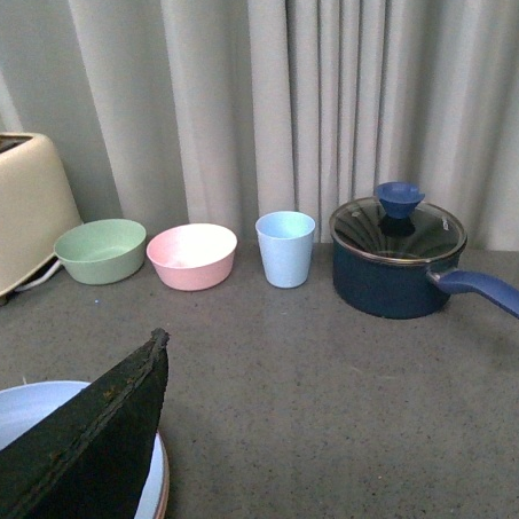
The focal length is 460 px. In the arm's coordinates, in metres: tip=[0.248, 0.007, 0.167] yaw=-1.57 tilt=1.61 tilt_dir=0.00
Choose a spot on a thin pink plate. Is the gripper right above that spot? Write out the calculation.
Thin pink plate: at (160, 487)
Spot straight below the gripper: below the picture
Gap right in the picture ~ -0.125 m
Gap up in the picture ~ 0.129 m
Picture right, in the arm's axes = (cos(yaw), sin(yaw)) = (cos(-1.57), sin(-1.57)) = (0.001, -1.000)
Picture up, in the arm's axes = (-sin(yaw), cos(yaw)) = (1.000, 0.001)
Move = gap right * picture right + gap up * picture up = -0.125 * (0.001, -1.000) + 0.129 * (1.000, 0.001) = (0.129, 0.125) m
Goal = tip + move = (0.248, 0.007) + (0.129, 0.125) = (0.377, 0.132) m
Distance to move = sqrt(0.129**2 + 0.125**2) = 0.180 m
Lined up (within 0.02 m)? 0.180 >= 0.02, so no
